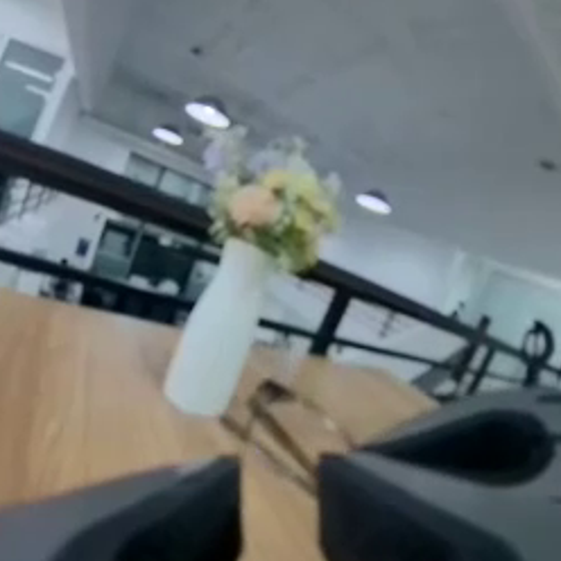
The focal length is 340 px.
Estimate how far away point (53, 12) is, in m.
2.98
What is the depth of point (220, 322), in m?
0.42
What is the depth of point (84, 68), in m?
3.08
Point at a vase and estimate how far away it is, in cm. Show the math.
Position in the image: (216, 342)
Opposite edges: (188, 316), (251, 340)
Span in pixels = √((251 - 188)² + (340 - 316)²) = 67 px
Physical span ≈ 8.8 cm
Depth = focal length × physical span / span in pixels = 340 × 8.8 / 67 = 44.7 cm
